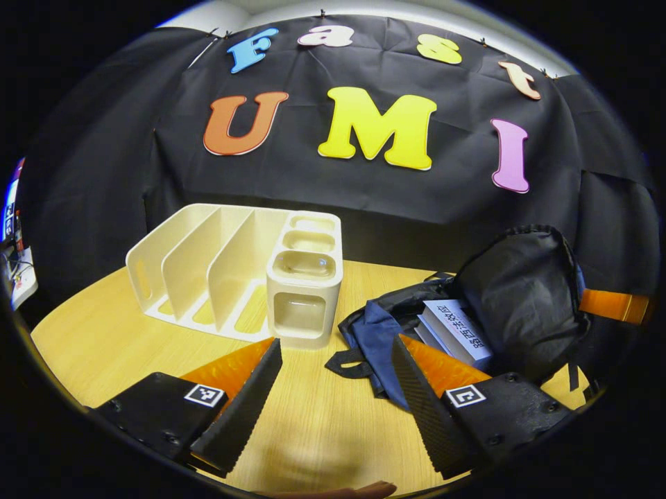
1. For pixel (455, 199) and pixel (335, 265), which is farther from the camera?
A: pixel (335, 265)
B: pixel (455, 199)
B
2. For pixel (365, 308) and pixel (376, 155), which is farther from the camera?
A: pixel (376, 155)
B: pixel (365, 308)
A
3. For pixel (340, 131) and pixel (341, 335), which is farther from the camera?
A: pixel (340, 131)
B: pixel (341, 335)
A
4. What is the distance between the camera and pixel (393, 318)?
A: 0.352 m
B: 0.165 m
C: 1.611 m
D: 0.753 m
A
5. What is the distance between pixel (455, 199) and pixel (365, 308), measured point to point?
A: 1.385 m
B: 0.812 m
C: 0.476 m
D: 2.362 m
C
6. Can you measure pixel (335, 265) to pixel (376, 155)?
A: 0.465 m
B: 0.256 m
A
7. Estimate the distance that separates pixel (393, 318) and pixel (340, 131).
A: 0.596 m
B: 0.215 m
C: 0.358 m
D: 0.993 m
A
